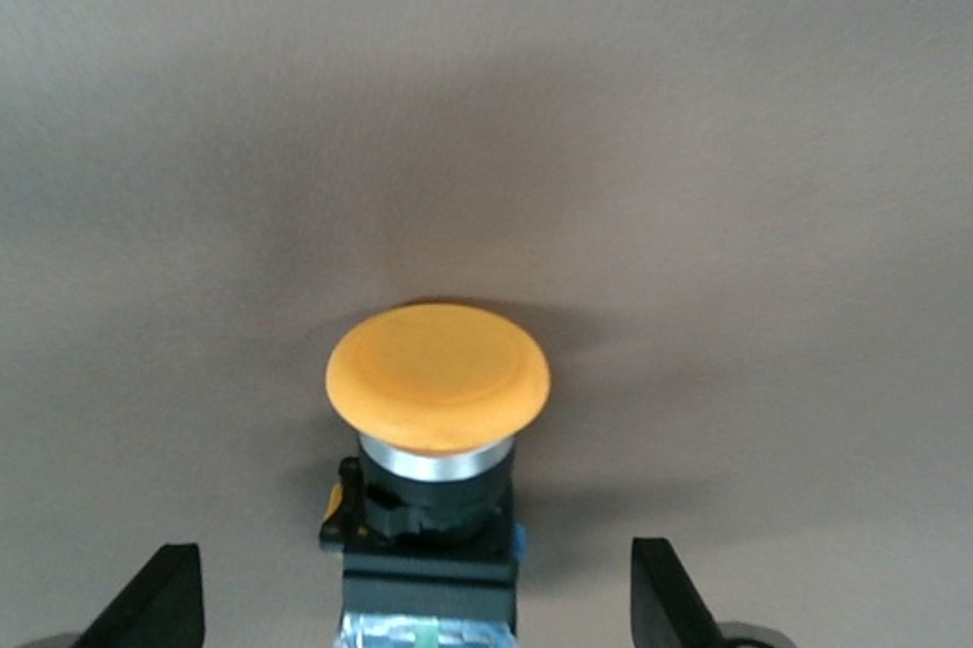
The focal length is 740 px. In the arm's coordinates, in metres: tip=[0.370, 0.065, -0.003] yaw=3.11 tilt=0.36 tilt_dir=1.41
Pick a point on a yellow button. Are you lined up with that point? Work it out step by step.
Yellow button: at (429, 376)
Going straight down, the gripper lands at: (420, 558)
Error right in the image ≈ 0.006 m
Error up in the image ≈ 0.056 m
Image right, in the arm's axes = (cos(yaw), sin(yaw)) = (cos(3.11), sin(3.11)) = (-1.000, 0.032)
Image up, in the arm's axes = (-sin(yaw), cos(yaw)) = (-0.032, -1.000)
Move = error right × image right + error up × image up = 0.006 × (-1.000, 0.032) + 0.056 × (-0.032, -1.000) = (-0.008, -0.056) m
New position = tip + move = (0.370, 0.065) + (-0.008, -0.056) = (0.362, 0.009) m
Length of the move = √((-0.008)² + (-0.056)²) = 0.057 m
Lined up (within 0.02 m)? 0.057 ≥ 0.02, so no
